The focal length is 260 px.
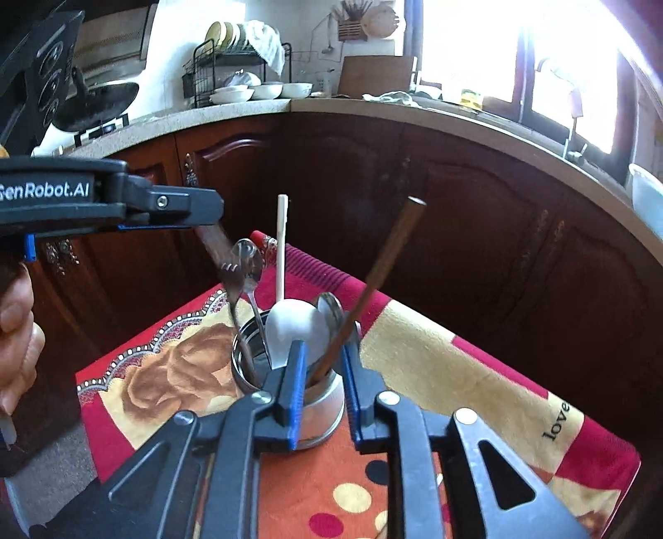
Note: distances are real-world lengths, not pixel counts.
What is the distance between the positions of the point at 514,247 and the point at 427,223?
0.778ft

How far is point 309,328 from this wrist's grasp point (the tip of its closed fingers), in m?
0.06

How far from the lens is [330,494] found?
189mm

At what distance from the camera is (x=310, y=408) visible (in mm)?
168

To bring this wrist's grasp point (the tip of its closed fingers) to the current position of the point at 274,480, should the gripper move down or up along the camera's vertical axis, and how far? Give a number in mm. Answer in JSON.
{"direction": "down", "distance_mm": 163}

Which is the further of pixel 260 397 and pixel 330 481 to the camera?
pixel 330 481

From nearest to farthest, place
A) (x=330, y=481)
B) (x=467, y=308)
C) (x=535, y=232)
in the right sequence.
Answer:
1. (x=330, y=481)
2. (x=535, y=232)
3. (x=467, y=308)

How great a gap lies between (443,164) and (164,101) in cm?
114.4

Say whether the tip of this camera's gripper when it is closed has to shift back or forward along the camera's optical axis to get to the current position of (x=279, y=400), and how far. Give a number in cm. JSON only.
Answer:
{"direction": "back", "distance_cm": 5.1}

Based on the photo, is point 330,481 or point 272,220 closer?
point 330,481

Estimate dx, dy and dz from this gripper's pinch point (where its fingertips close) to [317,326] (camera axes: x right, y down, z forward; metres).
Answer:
(-0.003, -0.005, 0.056)

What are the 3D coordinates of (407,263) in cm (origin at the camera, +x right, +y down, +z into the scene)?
(25.7, -5.9, 70.6)

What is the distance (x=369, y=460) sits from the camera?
0.713 ft

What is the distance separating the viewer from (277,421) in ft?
0.23

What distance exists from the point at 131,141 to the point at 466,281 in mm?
912

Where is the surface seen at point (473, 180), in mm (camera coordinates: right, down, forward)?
(348, -234, 465)

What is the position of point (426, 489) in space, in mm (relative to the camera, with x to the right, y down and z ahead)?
(25, 48, 41)

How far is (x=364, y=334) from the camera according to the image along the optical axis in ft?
1.01

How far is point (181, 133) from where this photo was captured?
502 mm

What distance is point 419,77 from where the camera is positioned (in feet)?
2.62

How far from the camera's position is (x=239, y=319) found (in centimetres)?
35.4

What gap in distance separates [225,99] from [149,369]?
2.877 feet

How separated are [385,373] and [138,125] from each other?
0.70 meters

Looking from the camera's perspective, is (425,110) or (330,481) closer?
(330,481)

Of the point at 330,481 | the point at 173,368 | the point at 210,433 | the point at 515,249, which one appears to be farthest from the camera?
the point at 515,249

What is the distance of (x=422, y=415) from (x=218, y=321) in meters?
0.34

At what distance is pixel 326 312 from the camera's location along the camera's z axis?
17.8 centimetres
